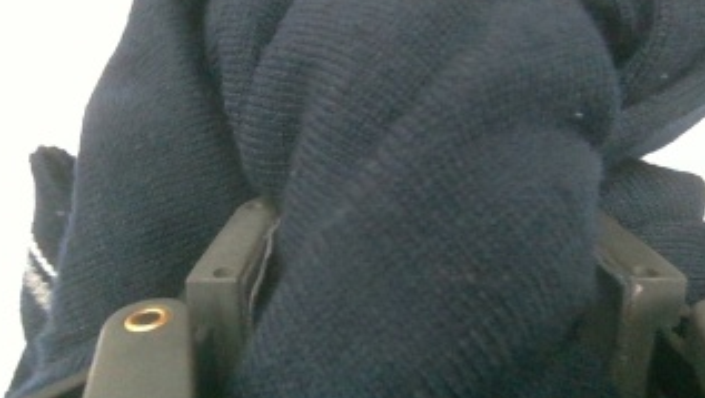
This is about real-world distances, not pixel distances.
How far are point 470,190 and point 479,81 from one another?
0.017 metres

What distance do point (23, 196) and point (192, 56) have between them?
102mm

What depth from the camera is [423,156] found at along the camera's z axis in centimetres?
6.9

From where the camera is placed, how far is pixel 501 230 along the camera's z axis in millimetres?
65

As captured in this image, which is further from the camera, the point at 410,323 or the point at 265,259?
the point at 265,259

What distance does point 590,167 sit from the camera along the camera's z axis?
0.242 ft

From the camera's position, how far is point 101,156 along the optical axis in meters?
0.098

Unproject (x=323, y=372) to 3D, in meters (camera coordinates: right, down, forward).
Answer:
(-0.004, 0.023, 0.064)

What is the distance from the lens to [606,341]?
0.074m

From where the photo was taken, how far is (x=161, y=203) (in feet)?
0.319

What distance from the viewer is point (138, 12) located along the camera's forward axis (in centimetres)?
11.0

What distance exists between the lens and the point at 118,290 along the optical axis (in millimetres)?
93

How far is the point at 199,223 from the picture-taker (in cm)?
9.9

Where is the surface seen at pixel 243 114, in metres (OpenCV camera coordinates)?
(-0.021, -0.016, 0.093)

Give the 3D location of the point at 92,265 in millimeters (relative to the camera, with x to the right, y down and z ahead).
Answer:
(-50, 13, 94)

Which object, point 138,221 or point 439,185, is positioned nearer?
point 439,185

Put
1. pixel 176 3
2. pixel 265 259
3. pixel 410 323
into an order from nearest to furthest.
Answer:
pixel 410 323 < pixel 265 259 < pixel 176 3

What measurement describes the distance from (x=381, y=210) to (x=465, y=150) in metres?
0.015

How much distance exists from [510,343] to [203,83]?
0.079m

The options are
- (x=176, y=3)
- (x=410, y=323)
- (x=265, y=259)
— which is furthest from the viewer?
(x=176, y=3)

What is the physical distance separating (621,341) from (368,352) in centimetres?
3.9
